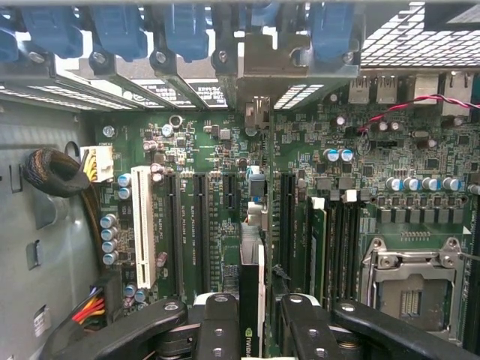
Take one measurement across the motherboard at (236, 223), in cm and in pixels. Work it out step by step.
Physical size ≈ 27.0 cm
Edge pixels: (103, 227), (474, 216)
Apparent size = √((474 − 103)² + (227 − 216)²) = 371 px
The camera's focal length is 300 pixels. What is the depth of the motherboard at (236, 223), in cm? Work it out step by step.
Distance = focal length × physical size ÷ apparent size = 300 × 27.0 ÷ 371 = 21.8 cm
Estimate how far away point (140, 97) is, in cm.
16.2
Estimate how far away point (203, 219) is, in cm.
21.5
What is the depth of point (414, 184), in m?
0.20
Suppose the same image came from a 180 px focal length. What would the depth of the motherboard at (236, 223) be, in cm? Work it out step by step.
Distance = focal length × physical size ÷ apparent size = 180 × 27.0 ÷ 371 = 13.1 cm
